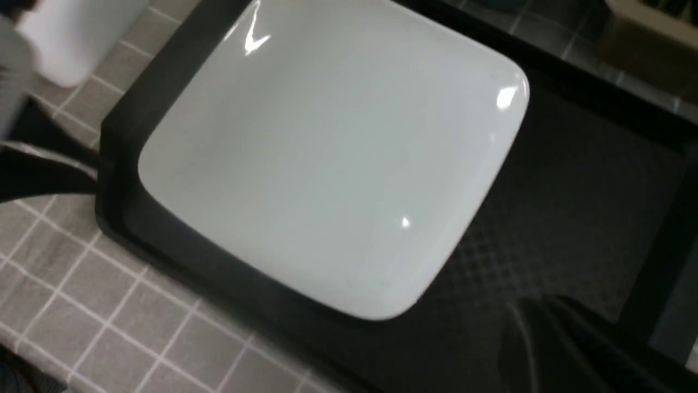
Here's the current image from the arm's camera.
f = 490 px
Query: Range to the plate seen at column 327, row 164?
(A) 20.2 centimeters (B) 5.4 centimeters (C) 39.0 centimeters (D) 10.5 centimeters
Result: C
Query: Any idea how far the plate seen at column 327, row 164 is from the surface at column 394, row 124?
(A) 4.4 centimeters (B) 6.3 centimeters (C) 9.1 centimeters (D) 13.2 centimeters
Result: B
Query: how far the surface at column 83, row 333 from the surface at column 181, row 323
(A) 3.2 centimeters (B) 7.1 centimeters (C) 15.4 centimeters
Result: B
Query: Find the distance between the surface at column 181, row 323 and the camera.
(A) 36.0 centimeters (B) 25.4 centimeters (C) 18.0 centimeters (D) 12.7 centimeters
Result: A
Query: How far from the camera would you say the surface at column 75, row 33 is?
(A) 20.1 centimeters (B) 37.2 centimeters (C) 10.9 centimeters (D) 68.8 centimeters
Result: B
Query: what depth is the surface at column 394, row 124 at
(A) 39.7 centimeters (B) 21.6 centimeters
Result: A
